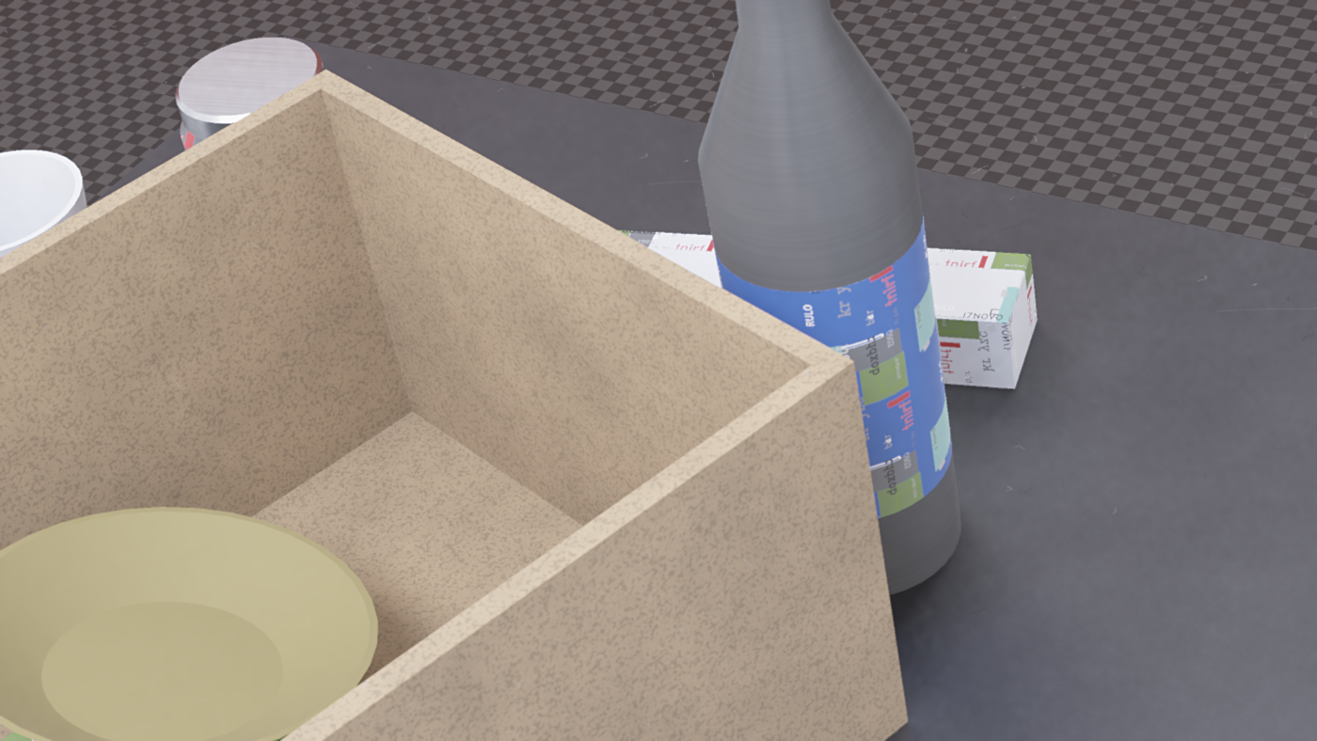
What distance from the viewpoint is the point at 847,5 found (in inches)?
103.19

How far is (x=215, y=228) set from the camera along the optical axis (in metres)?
1.07

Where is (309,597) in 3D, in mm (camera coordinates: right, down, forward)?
(-131, 85, 1025)

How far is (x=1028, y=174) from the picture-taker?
7.746 feet

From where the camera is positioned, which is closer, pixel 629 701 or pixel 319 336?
pixel 629 701

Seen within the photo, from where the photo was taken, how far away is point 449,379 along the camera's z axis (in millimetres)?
1132

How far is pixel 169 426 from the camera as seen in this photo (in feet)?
3.59

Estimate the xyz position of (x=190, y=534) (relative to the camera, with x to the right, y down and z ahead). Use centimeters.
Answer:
(-17.8, 6.3, 104.6)

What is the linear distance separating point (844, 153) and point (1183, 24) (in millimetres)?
1640

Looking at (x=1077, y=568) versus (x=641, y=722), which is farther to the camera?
(x=1077, y=568)

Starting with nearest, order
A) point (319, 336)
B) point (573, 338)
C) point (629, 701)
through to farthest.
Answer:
point (629, 701) → point (573, 338) → point (319, 336)

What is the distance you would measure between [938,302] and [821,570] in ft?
0.75

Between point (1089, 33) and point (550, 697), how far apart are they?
176.0 cm

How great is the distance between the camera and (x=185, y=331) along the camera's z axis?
1.08 m

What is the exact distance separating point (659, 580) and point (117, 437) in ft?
0.99

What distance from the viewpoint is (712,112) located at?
95.8cm

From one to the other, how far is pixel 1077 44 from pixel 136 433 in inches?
61.81

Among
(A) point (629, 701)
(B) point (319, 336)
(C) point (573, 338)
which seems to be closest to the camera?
(A) point (629, 701)

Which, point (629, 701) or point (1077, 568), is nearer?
point (629, 701)

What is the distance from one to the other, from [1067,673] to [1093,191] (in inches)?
53.80

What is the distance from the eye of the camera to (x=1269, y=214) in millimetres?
2263

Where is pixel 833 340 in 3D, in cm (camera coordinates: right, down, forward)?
(6.2, -1.0, 97.2)

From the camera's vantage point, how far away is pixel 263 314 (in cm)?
110.5
